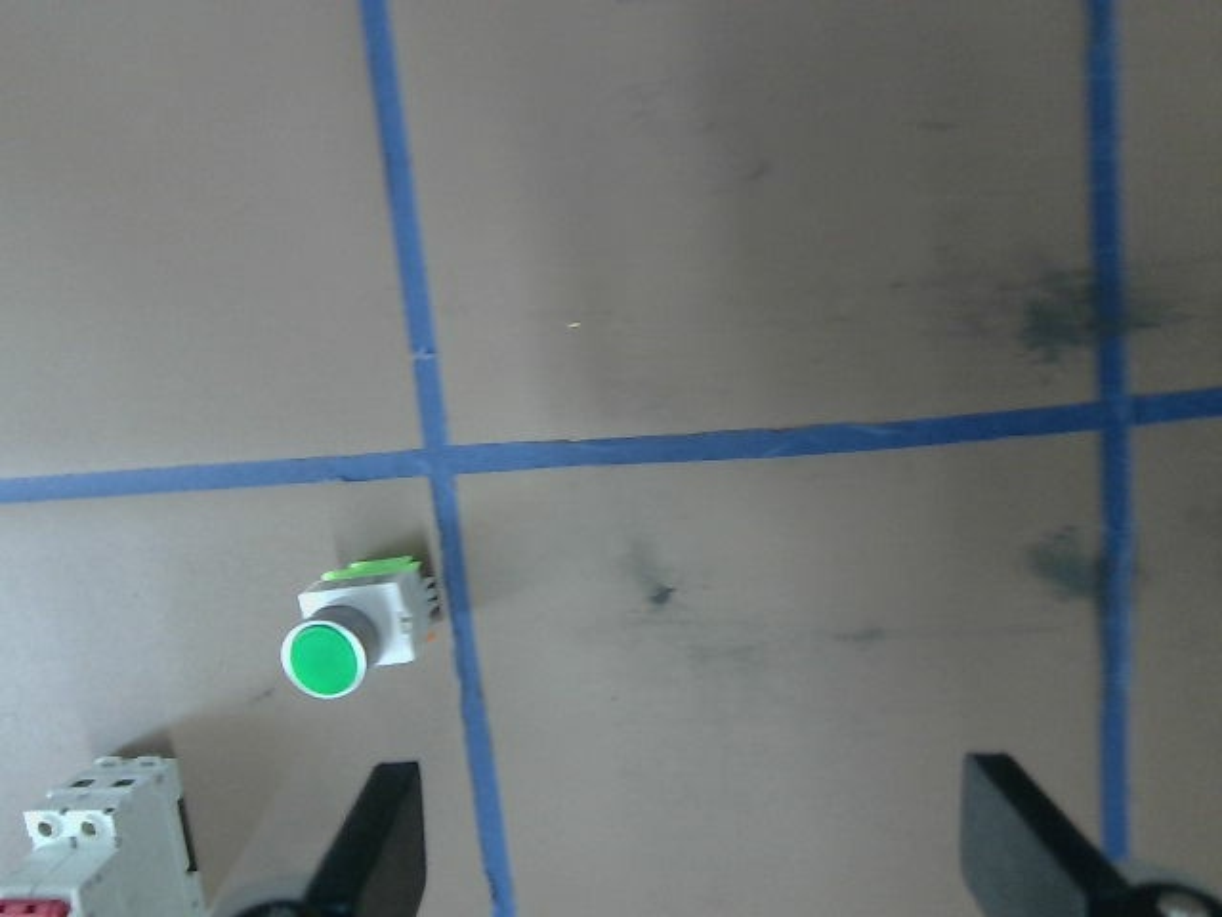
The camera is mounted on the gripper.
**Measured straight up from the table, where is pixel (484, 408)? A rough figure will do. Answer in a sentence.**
It's 0 inches up.

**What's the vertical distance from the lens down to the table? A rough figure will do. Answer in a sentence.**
The camera is at 13 inches.

